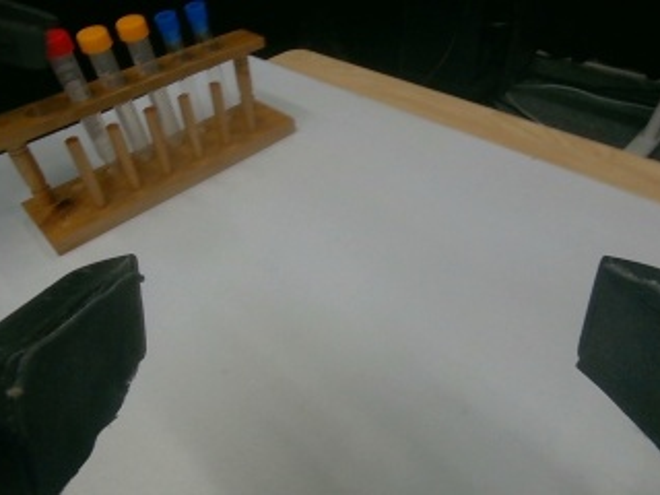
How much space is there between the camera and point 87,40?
306mm

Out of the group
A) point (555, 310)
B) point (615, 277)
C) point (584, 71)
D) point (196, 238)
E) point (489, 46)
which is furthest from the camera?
point (584, 71)

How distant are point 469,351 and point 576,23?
2103 mm

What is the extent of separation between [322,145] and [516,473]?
1.012 ft

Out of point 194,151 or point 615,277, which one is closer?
point 615,277

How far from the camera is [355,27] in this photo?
4.869ft

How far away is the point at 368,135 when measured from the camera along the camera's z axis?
0.43 m

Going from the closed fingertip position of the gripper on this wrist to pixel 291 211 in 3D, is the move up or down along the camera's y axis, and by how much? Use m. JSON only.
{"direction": "up", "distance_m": 0.037}

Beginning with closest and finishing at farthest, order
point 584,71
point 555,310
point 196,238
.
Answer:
point 555,310 < point 196,238 < point 584,71

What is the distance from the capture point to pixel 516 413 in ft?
0.77

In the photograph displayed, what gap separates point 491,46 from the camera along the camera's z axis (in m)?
1.54

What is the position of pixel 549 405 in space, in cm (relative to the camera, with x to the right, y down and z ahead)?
(11.5, 8.3, 23.7)

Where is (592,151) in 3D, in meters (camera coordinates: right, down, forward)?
(0.252, -0.092, 0.437)

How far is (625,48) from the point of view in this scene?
181.5 centimetres

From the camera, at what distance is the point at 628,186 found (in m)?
0.40

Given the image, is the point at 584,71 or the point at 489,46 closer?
the point at 489,46

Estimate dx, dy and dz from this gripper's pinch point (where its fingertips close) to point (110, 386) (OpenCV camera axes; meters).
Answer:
(-0.042, 0.015, -0.038)

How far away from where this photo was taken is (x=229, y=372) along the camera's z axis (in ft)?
0.83

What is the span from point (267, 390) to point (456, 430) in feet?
0.33

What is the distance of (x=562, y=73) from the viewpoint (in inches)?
74.57

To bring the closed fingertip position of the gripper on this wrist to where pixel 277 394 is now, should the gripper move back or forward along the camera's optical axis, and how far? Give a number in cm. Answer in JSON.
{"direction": "forward", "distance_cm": 13.1}

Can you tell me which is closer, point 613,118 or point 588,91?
point 613,118

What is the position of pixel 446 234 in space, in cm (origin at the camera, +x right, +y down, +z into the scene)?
(8.5, -1.0, 33.3)

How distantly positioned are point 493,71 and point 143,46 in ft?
5.03

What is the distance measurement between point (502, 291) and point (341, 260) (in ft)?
0.35

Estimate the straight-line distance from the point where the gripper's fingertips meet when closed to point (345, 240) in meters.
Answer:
0.22

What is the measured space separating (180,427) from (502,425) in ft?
0.55
